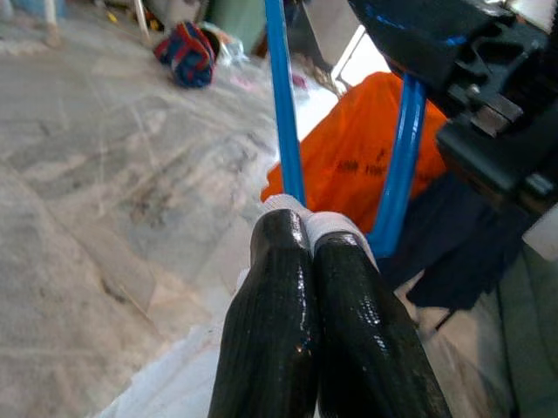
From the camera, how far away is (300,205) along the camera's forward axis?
10.1cm

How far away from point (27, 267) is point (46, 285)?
0.063m

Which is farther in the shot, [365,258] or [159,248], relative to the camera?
[159,248]

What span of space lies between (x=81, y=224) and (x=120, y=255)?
0.457 ft

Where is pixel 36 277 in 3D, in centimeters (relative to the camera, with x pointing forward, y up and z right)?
(80.7, -16.1, -57.1)

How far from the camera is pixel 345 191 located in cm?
71.7

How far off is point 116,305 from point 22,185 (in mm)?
435

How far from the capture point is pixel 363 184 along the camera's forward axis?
28.29 inches

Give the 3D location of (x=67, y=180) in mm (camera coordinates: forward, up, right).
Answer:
(1026, 80, -633)

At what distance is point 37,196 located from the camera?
94.5 centimetres

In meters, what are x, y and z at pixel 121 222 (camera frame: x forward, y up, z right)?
(1.012, -0.042, -0.466)

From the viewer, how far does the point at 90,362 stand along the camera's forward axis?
0.741m

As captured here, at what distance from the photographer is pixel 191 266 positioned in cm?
101.8

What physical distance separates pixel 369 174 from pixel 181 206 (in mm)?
691

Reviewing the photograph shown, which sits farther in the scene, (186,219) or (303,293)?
(186,219)

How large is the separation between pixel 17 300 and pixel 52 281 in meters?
0.075

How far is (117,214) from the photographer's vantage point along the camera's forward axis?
1.024 meters

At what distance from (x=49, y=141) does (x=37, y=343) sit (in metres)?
0.656

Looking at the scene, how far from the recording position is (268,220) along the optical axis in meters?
0.083

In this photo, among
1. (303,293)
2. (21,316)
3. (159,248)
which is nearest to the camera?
(303,293)

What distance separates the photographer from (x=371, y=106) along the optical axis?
59.9cm

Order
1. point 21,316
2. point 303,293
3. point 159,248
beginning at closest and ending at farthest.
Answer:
point 303,293, point 21,316, point 159,248

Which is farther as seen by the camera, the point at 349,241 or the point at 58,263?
the point at 58,263
